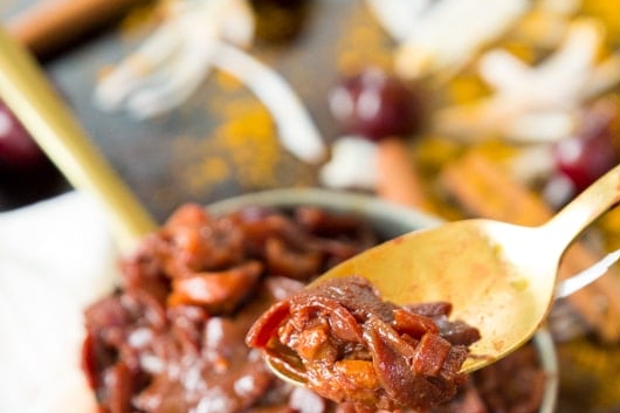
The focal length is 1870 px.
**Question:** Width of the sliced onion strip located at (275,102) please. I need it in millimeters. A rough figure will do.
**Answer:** Around 8 millimetres.

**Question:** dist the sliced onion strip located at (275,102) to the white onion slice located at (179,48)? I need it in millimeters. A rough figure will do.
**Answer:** Around 33 millimetres.

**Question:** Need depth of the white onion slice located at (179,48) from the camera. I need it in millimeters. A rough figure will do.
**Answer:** Around 502 millimetres.

